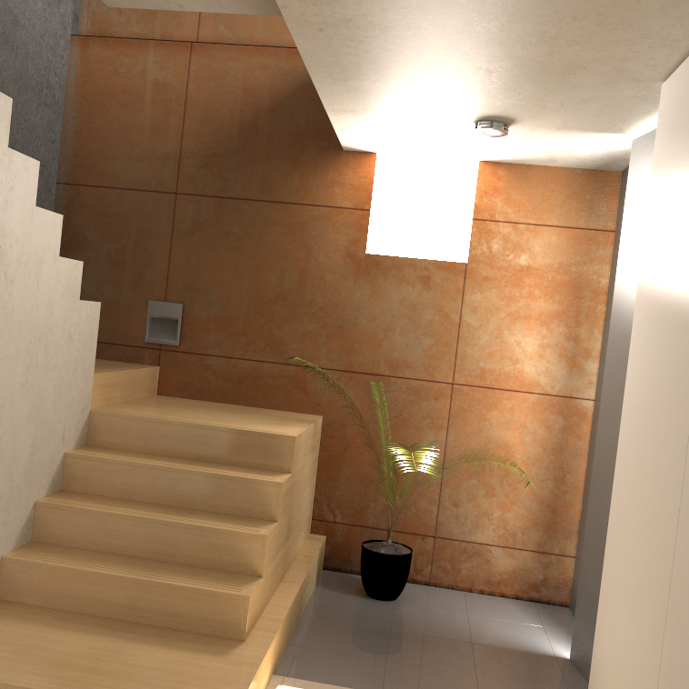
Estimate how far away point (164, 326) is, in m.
4.989
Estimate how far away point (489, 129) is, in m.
3.893
